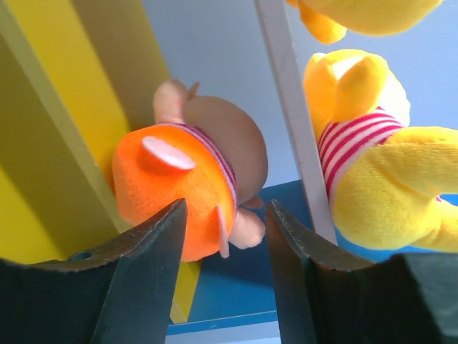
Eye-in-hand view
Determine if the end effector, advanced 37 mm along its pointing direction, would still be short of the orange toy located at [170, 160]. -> No
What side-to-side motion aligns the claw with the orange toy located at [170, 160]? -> Left 28 mm
